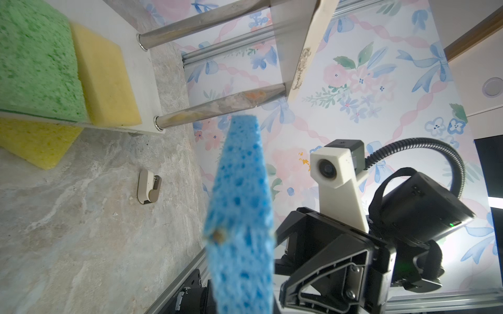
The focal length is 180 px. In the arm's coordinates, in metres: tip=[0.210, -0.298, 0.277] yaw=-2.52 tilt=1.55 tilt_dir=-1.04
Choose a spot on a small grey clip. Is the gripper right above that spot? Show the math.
Small grey clip: pixel (148, 186)
Spot straight below the gripper: left of the picture
Offset right in the picture ≈ 0.085 m
Offset up in the picture ≈ 0.231 m
Picture right, in the arm's axes = (cos(yaw), sin(yaw)) = (cos(-2.52), sin(-2.52)) = (-0.813, -0.582)
Picture up, in the arm's axes = (-sin(yaw), cos(yaw)) = (0.582, -0.813)
Move = offset right * picture right + offset up * picture up = 0.085 * (-0.813, -0.582) + 0.231 * (0.582, -0.813) = (0.065, -0.237) m
Target = tip + move = (0.210, -0.298) + (0.065, -0.237) = (0.275, -0.535) m
Distance to move = sqrt(0.065^2 + (-0.237)^2) = 0.246 m
Lined up (within 0.02 m)? 0.246 >= 0.02, so no
